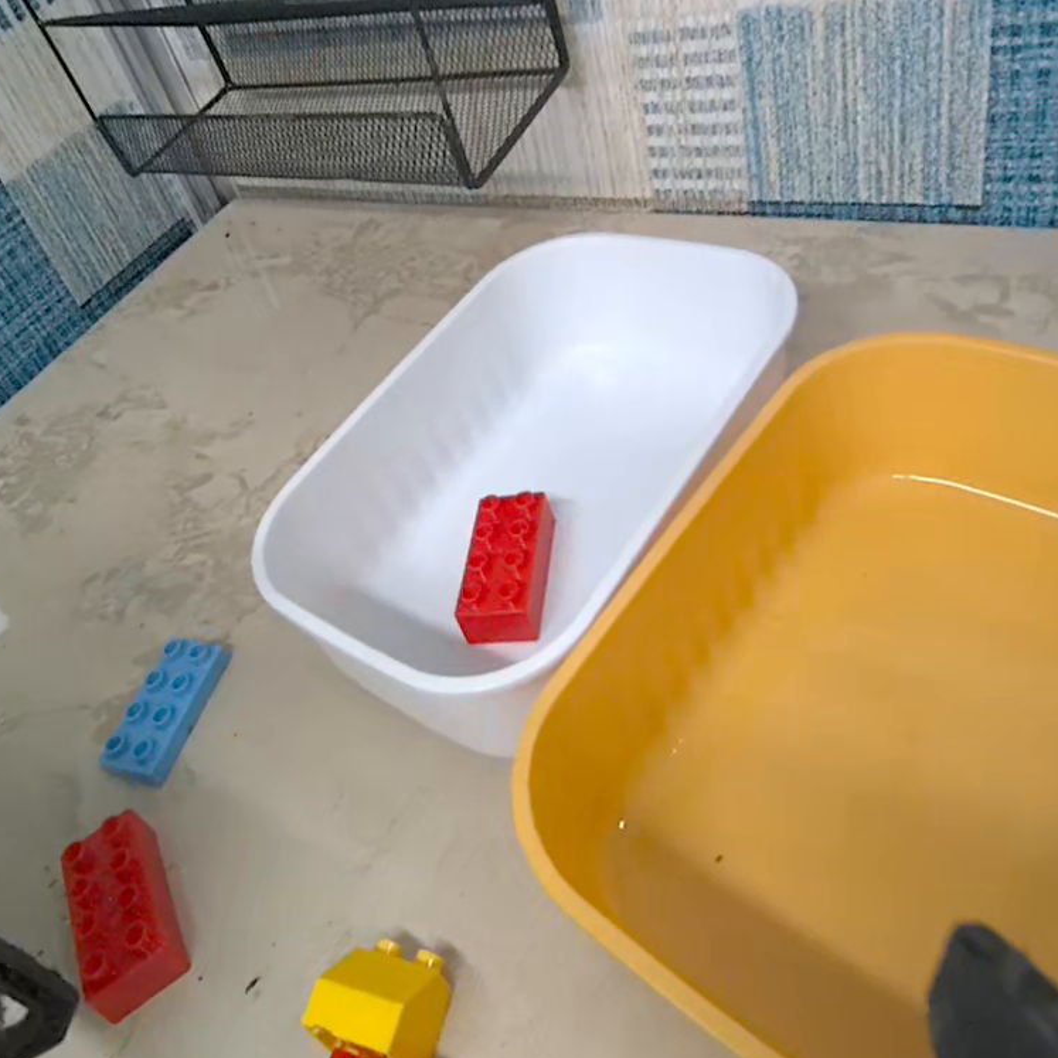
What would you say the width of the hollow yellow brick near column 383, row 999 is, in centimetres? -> Around 4.0 cm
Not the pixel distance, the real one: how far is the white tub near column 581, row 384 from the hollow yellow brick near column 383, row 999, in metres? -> Around 0.300 m
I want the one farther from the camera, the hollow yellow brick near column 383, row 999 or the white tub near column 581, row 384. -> The white tub
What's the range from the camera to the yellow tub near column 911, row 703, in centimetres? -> Around 33.0 cm
